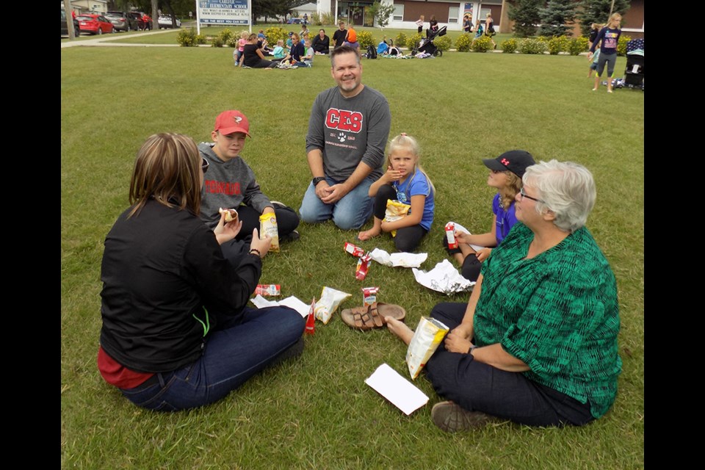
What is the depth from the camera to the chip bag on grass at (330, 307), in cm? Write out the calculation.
Edge pixels: (340, 291), (316, 318)
Real span across the view: about 28.9 cm
Span in the image = sqrt((340 - 316)^2 + (318 - 291)^2) = 36 px
Focal length: about 440 px
Depth = focal length * real span / span in the image = 440 * 28.9 / 36 = 353.2 cm
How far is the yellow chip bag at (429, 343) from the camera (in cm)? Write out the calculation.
Edge pixels: (444, 324), (410, 378)
Real span across the view: about 38.0 cm
Span in the image = sqrt((444 - 410)^2 + (378 - 324)^2) = 64 px
Depth = focal length * real span / span in the image = 440 * 38.0 / 64 = 261.2 cm
